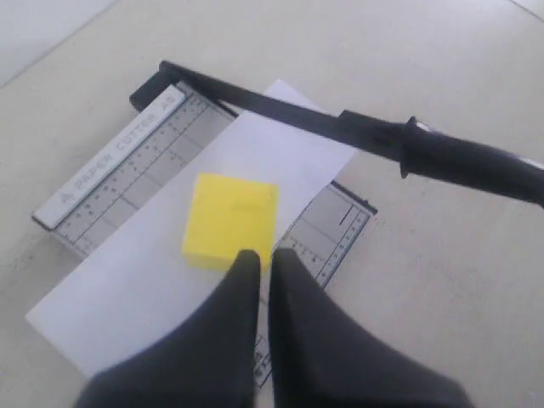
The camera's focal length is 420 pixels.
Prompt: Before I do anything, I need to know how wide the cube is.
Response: ~61 mm

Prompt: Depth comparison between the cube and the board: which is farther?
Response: the board

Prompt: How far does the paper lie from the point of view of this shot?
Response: ~313 mm

